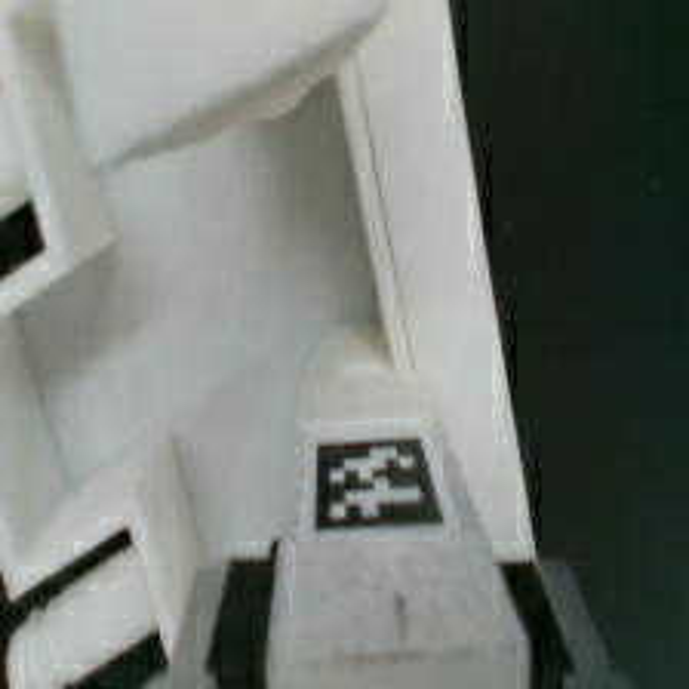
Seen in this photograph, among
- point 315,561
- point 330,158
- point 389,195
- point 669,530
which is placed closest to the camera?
point 315,561

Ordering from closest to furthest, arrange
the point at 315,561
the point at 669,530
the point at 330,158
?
the point at 315,561, the point at 330,158, the point at 669,530

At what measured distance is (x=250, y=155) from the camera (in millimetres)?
131

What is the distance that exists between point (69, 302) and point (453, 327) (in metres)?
0.103

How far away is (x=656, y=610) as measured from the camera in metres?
0.159

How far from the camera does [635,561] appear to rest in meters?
0.156

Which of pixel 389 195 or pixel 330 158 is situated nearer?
pixel 389 195

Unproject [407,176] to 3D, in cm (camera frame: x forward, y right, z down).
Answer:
(10.7, 1.3, -2.0)

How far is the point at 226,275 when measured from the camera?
135 millimetres

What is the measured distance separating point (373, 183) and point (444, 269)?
2.0 centimetres

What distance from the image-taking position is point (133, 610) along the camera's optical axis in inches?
5.09

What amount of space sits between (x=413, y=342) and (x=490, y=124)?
47 mm

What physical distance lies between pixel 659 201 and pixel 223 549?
5.51 inches

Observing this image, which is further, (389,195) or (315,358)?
(315,358)

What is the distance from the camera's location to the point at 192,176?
0.429 feet

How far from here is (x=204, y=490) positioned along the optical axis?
14.4 centimetres

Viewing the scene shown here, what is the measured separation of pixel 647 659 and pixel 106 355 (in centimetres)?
17.8

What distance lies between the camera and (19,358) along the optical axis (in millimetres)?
131

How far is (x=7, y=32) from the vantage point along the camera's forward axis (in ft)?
0.329

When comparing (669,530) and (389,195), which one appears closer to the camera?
(389,195)

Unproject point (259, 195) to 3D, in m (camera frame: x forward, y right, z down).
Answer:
(0.132, -0.024, -0.022)

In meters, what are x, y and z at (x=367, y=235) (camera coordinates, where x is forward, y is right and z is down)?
(0.110, 0.004, -0.013)

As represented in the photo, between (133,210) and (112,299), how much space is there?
16 mm
